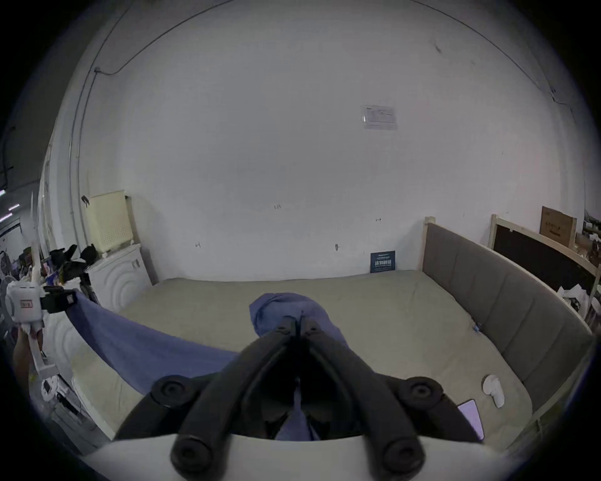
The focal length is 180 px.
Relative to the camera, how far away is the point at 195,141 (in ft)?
3.13

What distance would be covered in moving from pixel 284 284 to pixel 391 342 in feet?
2.31

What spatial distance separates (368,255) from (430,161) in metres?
0.75

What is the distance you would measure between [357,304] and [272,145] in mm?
981

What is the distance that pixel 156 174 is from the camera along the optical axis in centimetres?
103.2

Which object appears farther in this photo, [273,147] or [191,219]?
[191,219]

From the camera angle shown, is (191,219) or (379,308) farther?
(191,219)

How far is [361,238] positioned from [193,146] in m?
1.28

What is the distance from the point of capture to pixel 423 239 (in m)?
0.99

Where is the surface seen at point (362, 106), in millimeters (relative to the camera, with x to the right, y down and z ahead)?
(368, -799, 817)

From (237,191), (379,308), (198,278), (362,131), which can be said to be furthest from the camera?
(198,278)

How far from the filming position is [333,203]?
1014mm

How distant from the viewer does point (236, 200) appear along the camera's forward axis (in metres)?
1.05

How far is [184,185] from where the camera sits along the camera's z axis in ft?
3.44

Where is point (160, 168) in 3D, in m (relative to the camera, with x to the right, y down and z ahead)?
(-1.082, -0.559, 1.017)

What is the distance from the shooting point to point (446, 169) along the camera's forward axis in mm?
868

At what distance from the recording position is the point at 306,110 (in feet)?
2.82

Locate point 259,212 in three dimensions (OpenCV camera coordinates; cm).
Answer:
(-24.9, -17.2, 106.6)

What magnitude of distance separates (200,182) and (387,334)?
4.406 ft

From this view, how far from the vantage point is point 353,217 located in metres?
1.03

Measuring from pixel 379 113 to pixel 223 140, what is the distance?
979mm

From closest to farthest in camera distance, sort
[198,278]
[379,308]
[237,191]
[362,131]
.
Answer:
[379,308], [362,131], [237,191], [198,278]
